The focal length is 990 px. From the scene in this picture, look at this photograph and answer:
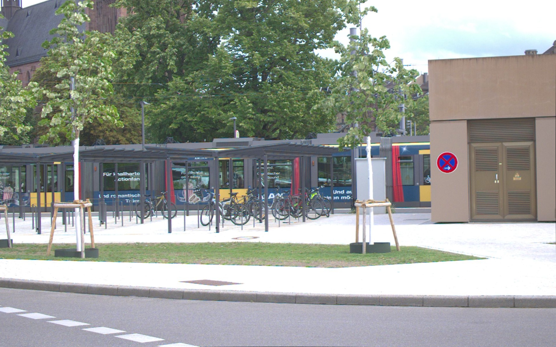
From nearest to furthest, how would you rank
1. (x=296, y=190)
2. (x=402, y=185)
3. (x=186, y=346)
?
(x=186, y=346)
(x=296, y=190)
(x=402, y=185)

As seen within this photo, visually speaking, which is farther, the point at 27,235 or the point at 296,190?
the point at 296,190

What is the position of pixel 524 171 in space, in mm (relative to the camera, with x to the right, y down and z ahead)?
(6830, 31, 27262)

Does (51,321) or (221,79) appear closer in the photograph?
(51,321)

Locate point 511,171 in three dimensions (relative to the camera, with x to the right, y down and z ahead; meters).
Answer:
(6.50, 0.03, 27.40)

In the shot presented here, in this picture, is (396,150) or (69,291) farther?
(396,150)

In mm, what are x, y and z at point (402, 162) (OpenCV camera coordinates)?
(5183, -307, 40840)

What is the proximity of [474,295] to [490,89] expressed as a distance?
16.4m

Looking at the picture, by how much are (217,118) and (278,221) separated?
135 feet

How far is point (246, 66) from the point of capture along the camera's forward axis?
73193 millimetres

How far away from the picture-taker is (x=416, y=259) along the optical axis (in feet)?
60.5

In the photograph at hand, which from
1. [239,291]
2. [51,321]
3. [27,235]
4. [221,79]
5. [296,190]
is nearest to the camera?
[51,321]

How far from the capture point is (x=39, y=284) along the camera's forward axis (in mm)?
13750

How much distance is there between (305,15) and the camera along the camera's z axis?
70751mm

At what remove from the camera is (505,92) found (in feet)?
89.0

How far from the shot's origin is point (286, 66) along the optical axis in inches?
3124

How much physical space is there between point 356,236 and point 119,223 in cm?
1195

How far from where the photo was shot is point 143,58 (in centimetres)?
7571

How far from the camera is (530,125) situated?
27.2 metres

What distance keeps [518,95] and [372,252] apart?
852cm

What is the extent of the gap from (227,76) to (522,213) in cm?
4770

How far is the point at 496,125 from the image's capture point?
2751 cm

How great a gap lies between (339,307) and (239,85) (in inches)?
2561
